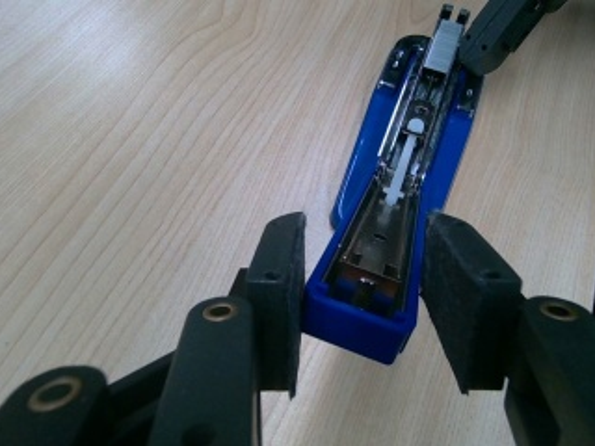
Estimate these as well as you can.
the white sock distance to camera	No white sock in view.
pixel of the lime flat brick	Not found.
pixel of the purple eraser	Not in view.
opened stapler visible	Yep.
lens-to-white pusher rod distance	17.2cm.
